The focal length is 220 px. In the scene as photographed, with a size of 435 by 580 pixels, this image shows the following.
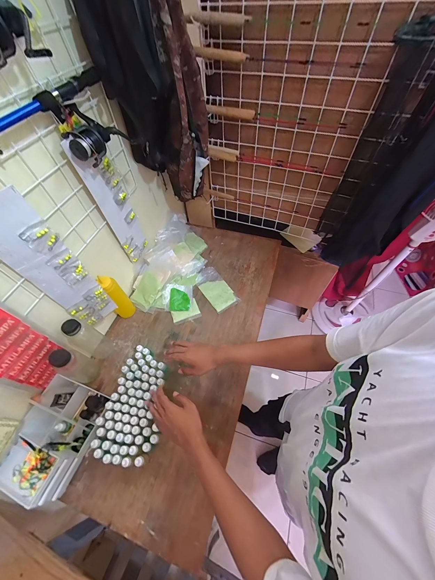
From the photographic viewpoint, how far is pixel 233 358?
0.515 meters

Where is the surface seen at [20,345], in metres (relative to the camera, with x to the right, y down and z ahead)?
(-0.405, 0.114, 0.457)

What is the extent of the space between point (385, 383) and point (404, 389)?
0.020 meters

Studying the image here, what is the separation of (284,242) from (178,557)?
1.044m

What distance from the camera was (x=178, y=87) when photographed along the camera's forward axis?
1.780 feet

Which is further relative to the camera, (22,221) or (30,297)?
(30,297)

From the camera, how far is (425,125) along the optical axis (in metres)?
0.507

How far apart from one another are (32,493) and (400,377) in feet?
2.318

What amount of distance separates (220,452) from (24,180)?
2.427ft

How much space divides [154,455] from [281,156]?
94.2 cm

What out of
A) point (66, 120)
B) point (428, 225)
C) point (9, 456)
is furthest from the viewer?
point (428, 225)

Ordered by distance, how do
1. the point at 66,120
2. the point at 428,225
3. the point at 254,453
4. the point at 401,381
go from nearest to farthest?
the point at 401,381 < the point at 66,120 < the point at 428,225 < the point at 254,453

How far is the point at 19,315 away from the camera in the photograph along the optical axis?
0.441m

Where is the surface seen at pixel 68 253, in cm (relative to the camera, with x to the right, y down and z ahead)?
(-32.5, -7.9, 48.4)

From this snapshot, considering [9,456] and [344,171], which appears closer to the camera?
[9,456]

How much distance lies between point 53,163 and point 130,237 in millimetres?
290

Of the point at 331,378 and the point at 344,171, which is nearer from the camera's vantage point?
the point at 331,378

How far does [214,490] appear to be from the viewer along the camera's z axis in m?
0.378

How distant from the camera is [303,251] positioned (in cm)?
103.8

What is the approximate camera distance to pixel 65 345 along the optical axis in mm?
585

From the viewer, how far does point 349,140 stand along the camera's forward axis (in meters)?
0.622

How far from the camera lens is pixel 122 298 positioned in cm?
72.1

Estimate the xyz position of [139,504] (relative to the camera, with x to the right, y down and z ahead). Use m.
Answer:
(-0.180, 0.497, 0.515)
